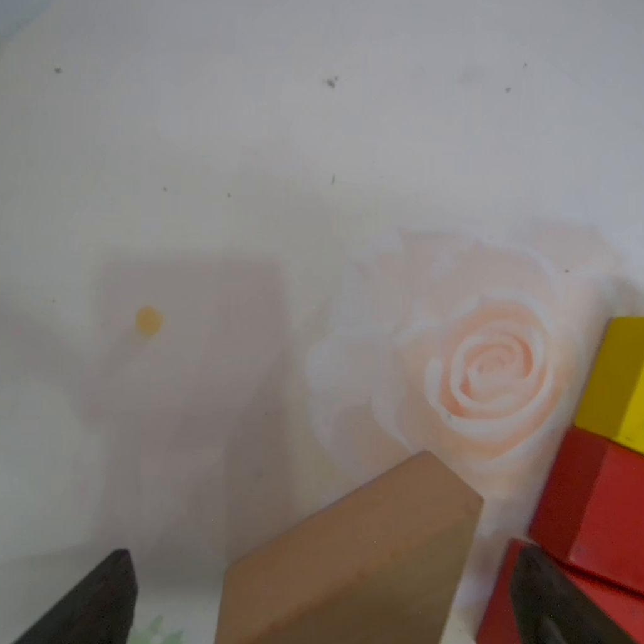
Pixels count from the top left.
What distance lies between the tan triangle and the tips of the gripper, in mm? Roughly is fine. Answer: roughly 14 millimetres
